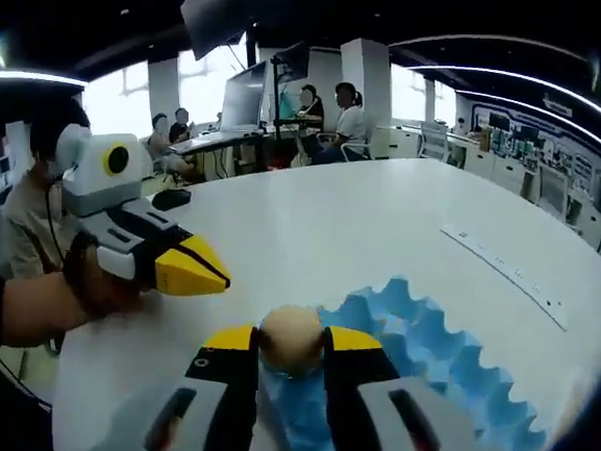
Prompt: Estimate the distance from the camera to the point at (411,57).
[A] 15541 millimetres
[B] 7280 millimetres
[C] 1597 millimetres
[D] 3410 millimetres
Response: D

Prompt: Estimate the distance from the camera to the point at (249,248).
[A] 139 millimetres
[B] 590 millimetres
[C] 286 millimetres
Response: C

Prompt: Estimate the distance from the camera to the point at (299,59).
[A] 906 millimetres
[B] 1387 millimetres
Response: B

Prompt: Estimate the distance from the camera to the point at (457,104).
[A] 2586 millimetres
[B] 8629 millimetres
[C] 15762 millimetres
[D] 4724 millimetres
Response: D

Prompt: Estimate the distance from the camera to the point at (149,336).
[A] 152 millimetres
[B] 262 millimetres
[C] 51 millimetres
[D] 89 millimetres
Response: A

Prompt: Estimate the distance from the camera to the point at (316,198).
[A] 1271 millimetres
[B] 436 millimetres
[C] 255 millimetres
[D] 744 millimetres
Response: B

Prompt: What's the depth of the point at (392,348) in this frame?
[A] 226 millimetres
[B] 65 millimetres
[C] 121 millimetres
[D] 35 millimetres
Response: C

